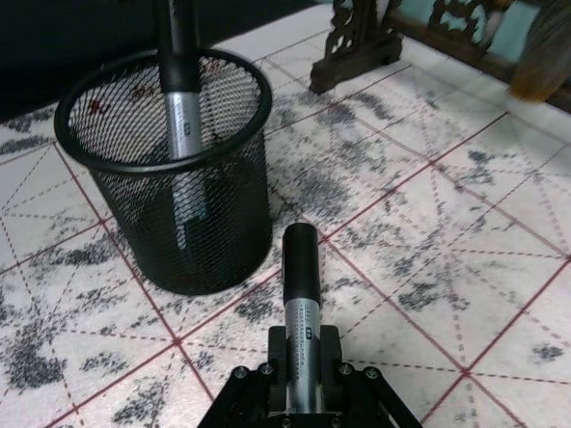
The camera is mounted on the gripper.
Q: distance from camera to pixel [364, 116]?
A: 31.0 cm
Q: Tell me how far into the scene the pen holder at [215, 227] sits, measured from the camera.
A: 17.2 cm
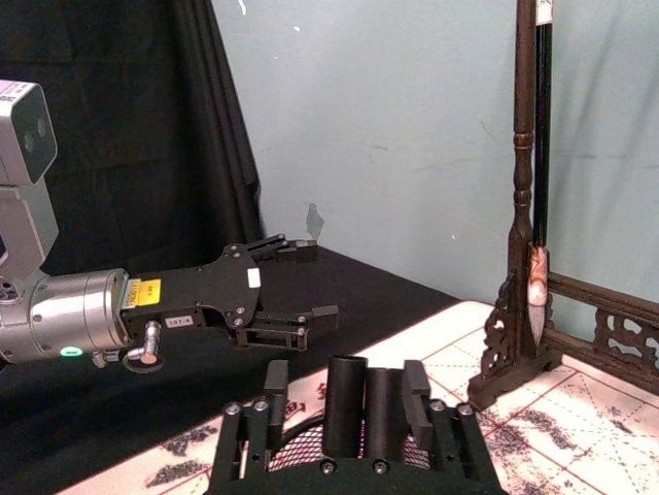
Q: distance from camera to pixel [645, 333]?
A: 24.8 cm
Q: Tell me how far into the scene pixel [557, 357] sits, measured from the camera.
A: 35.9 cm
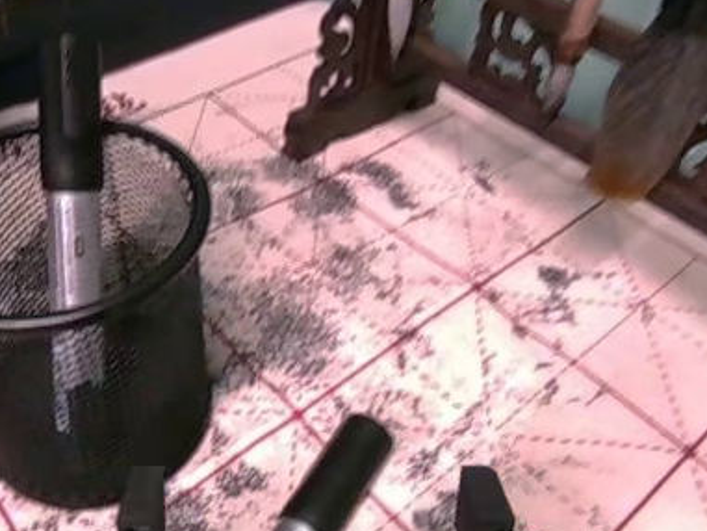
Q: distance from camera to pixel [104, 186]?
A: 24.2 cm
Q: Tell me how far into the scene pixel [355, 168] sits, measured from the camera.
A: 38.3 cm
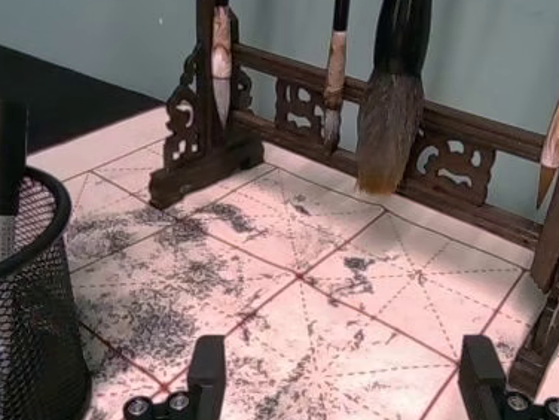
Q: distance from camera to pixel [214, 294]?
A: 33.4 cm
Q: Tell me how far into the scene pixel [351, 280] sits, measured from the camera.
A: 34.7 cm
